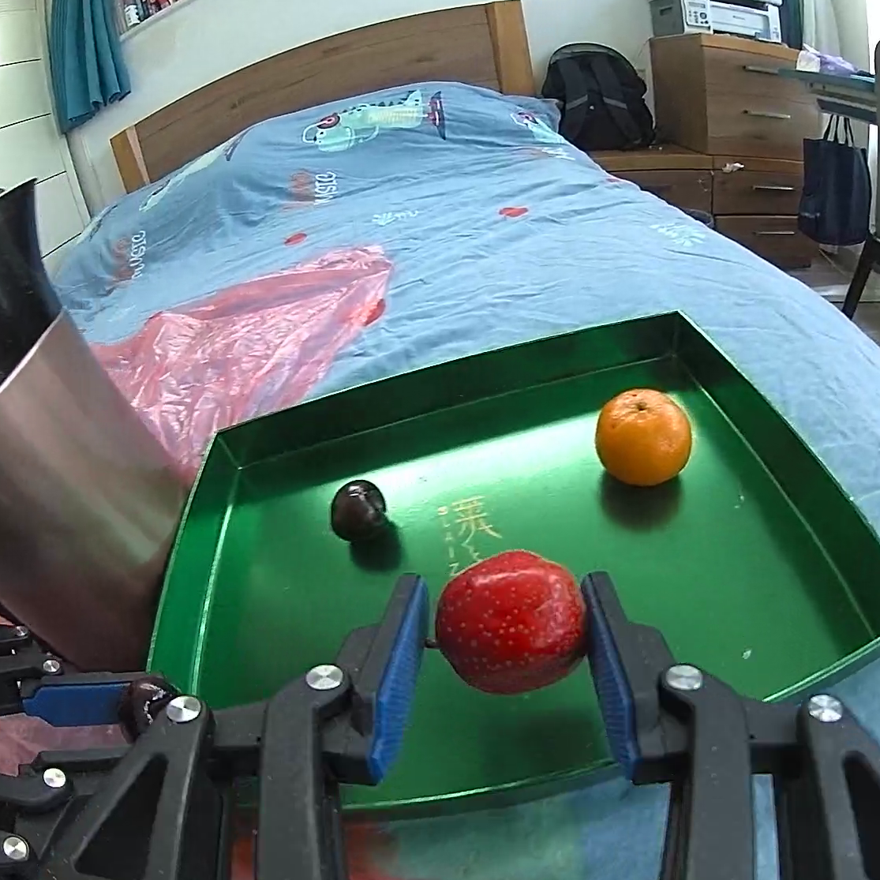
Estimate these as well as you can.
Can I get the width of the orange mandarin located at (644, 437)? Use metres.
Close to 0.044 metres.
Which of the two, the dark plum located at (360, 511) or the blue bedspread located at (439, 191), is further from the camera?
The blue bedspread is further.
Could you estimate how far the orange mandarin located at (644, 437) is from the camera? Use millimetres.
It's about 200 millimetres away.
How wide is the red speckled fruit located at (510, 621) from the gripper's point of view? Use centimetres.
3.3 centimetres
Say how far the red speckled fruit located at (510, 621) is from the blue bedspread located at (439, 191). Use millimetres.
The distance is about 848 millimetres.
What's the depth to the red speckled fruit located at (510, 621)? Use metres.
It's 0.096 metres away.
